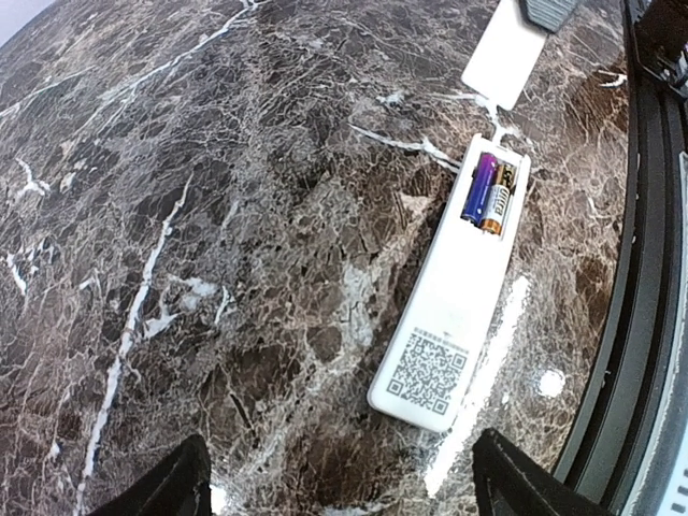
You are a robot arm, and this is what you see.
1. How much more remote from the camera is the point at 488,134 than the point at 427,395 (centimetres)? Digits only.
7.4
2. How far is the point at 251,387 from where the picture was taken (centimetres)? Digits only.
15.4
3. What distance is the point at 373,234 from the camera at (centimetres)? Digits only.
18.2
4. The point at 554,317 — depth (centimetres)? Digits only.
16.4
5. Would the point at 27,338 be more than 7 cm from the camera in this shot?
Yes
